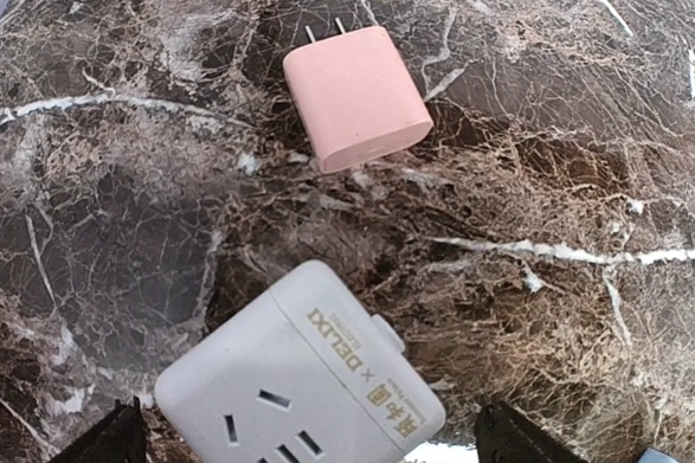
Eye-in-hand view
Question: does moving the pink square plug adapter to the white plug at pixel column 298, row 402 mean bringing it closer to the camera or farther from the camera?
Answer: closer

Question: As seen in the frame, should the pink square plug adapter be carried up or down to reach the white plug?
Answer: down

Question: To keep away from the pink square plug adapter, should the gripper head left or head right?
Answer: left

